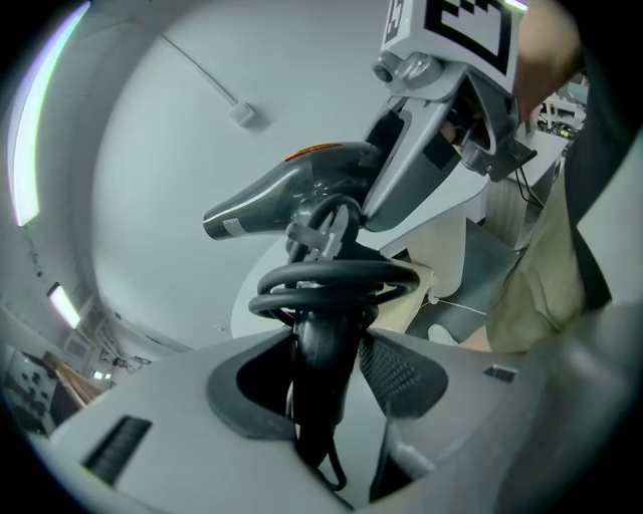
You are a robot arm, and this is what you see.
Input: Of the two, point (201, 213) and point (208, 338), which is closest to the camera?
Output: point (201, 213)
Input: Given 11 inches, is point (374, 166) nearer the camera than that?
Output: yes
Input: Find which of point (186, 236) and point (221, 331) lies farther from the camera.
Output: point (221, 331)
Input: closer to camera: point (224, 313) or point (458, 315)?
Output: point (458, 315)
